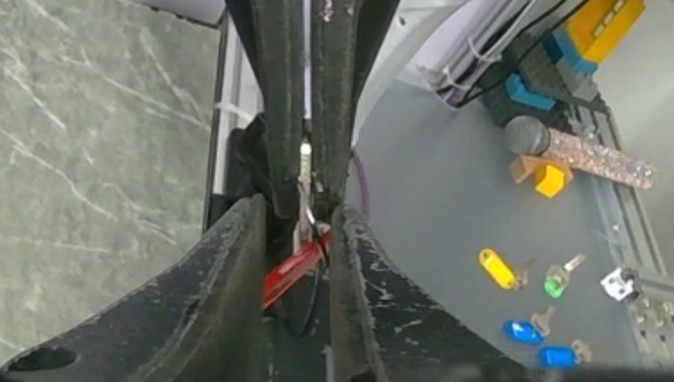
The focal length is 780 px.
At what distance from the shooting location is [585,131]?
104.5cm

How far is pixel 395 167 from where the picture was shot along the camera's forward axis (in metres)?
0.87

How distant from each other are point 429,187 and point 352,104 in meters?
0.73

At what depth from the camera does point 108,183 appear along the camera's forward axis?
0.70m

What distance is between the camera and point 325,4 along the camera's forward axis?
0.14 metres

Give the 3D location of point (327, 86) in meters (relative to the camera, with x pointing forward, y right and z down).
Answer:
(0.142, -0.002, -0.019)

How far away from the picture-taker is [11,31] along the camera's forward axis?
2.437ft

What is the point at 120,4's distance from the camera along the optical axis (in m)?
0.82

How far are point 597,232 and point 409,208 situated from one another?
273mm

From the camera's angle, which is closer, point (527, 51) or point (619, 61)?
point (527, 51)

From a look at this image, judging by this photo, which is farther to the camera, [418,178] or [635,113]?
[635,113]

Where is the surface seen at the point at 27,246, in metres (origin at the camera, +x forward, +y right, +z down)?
(0.631, -0.252, 0.044)

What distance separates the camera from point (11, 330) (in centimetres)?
59.0

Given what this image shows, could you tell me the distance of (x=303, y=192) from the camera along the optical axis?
14.7 cm

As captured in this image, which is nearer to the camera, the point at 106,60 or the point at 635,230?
the point at 106,60

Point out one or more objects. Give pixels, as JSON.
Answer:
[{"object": "red key", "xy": [296, 268]}]

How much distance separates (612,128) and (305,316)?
0.61 metres

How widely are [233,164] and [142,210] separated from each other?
0.347 ft
